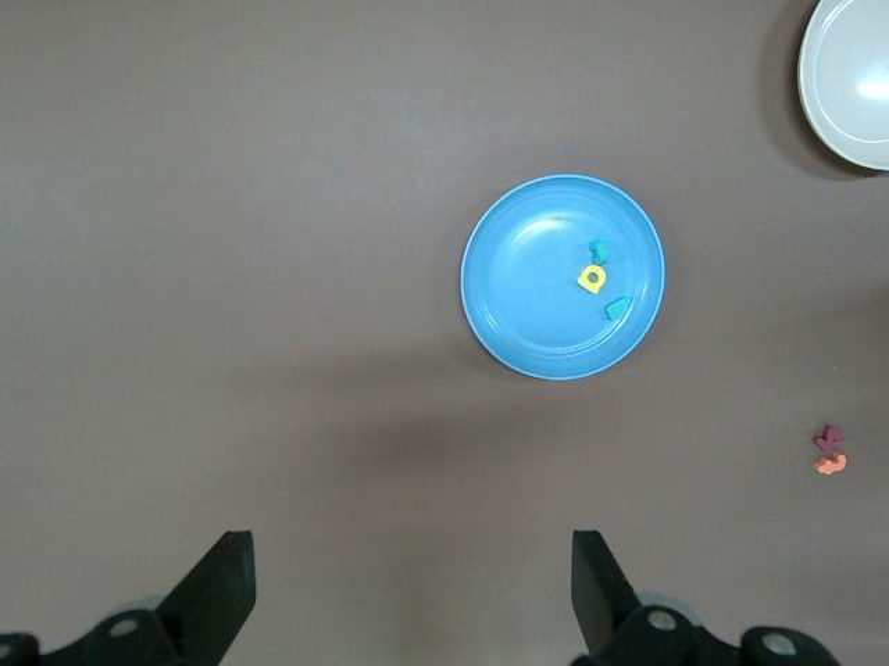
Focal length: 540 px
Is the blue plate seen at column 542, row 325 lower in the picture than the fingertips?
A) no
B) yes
A
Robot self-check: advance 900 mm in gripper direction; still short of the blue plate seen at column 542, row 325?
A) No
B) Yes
A
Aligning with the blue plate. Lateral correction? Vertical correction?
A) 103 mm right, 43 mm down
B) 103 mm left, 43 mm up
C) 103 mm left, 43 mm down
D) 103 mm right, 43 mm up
D
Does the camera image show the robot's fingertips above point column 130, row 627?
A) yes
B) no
A
